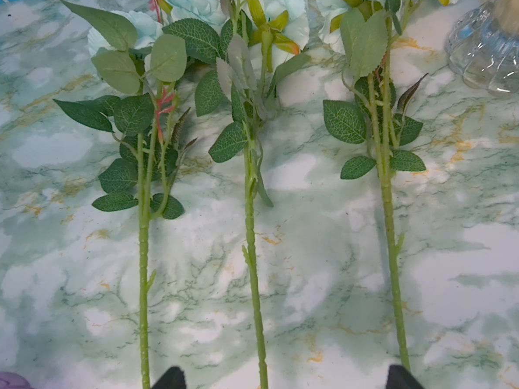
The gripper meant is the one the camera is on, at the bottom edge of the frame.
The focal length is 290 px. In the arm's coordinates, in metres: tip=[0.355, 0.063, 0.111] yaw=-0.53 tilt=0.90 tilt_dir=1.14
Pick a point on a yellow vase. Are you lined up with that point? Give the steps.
Yellow vase: at (513, 50)
Spot straight below the gripper: (299, 372)
Gap right in the image ≈ 0.176 m
Gap up in the image ≈ 0.214 m
Image right, in the arm's axes = (cos(yaw), sin(yaw)) = (cos(-0.53), sin(-0.53)) = (0.863, -0.506)
Image up, in the arm's axes = (-sin(yaw), cos(yaw)) = (0.506, 0.863)
Move = gap right × image right + gap up × image up = 0.176 × (0.863, -0.506) + 0.214 × (0.506, 0.863) = (0.260, 0.096) m
New position = tip + move = (0.355, 0.063) + (0.260, 0.096) = (0.615, 0.159) m
Distance to move = √(0.260² + 0.096²) = 0.277 m
Lined up (within 0.02 m)? 0.277 ≥ 0.02, so no
